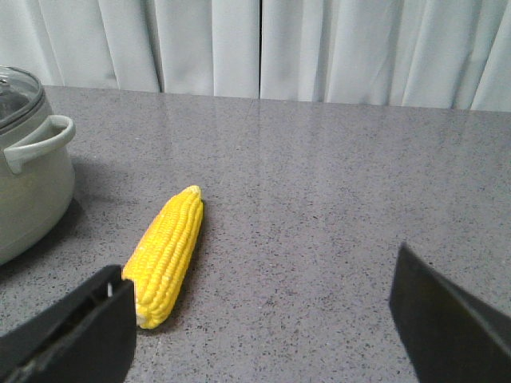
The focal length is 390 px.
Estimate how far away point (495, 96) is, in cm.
70.7
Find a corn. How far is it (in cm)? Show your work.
Position in the image: (156, 266)
Endpoints: (137, 245), (188, 263)
Size in pixels = sqrt((188 - 137)^2 + (263 - 245)^2) = 54 px
Actual size ≈ 4.8 cm
Distance from the camera = focal length * actual size / size in pixels = 390 * 4.8 / 54 = 34.7 cm
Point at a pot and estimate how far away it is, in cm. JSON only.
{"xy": [36, 167], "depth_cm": 36.5}
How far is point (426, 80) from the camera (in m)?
0.71
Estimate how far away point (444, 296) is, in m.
0.09
